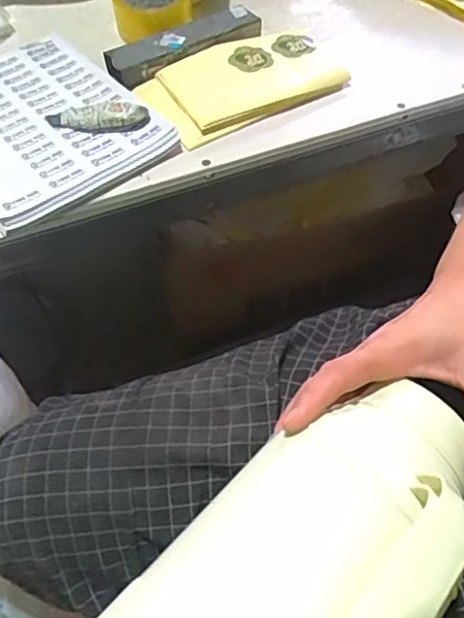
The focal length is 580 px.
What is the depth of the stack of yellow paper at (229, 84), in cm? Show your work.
Endpoints: (161, 114), (325, 48)
Physical size ≈ 21.7 cm
Size in pixels = sqrt((325 - 161)^2 + (114 - 48)^2) = 177 px
Depth = focal length * physical size / size in pixels = 580 * 21.7 / 177 = 71.1 cm
